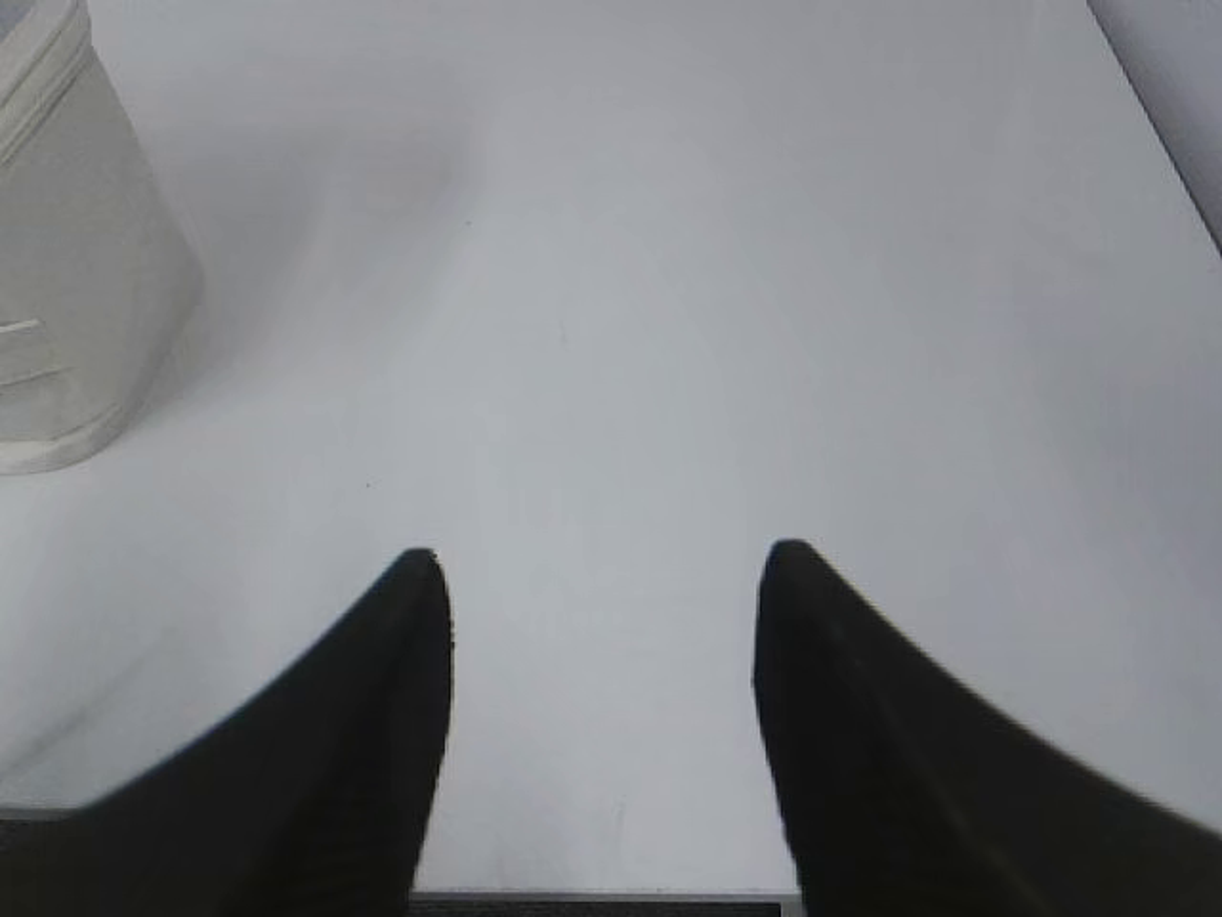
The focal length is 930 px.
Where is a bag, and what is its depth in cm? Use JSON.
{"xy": [77, 249], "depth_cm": 34.1}
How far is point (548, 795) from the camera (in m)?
0.30
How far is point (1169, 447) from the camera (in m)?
0.37
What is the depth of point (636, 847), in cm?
28.8
